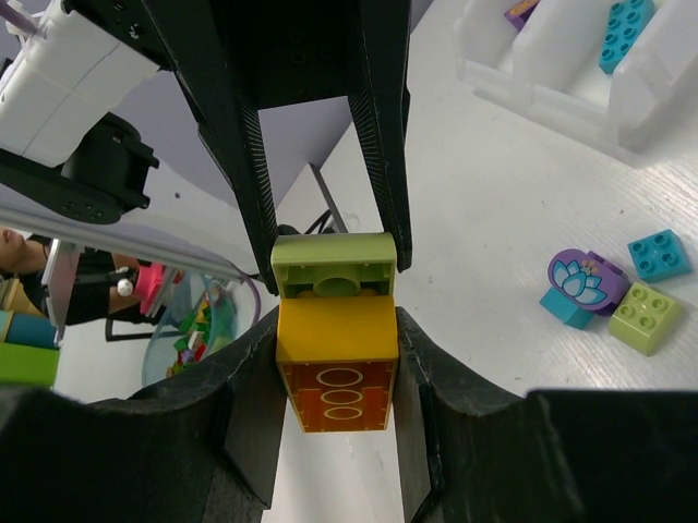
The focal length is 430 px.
**Distance to the teal brick at column 624, row 32 exceeds distance to the yellow brick at column 336, row 364 by how much in mm? Tell me briefly.**
The teal brick at column 624, row 32 sits 275 millimeters further back.

**Distance to the surface at column 440, row 299 exceeds distance to the surface at column 321, row 371 by how much in mm? Tell me briefly.**
The surface at column 440, row 299 sits 397 millimeters further back.

**Distance to the surface at column 673, row 155 exceeds distance to the lime green brick at column 333, row 266 by how much in mm? Tell me briefly.**
The surface at column 673, row 155 sits 238 millimeters further back.

**Distance to the surface at column 587, row 179 exceeds distance to the surface at column 411, row 350 by how much in mm? Tell me briefly.**
The surface at column 587, row 179 sits 306 millimeters further back.

**Distance to the surface at column 440, row 186 exceeds distance to the surface at column 233, row 156 by how much in mm? Tell me briefly.**
The surface at column 440, row 186 sits 454 millimeters further back.

**distance the surface at column 440, row 299 and the teal brick at column 624, row 32
Measure in mm. Tell me briefly.**
The distance is about 320 millimeters.

**Can you measure the yellow brick at column 336, row 364 to the lime green brick at column 333, row 266 in mm? Tell me briefly.**
Somewhere around 26 millimeters.

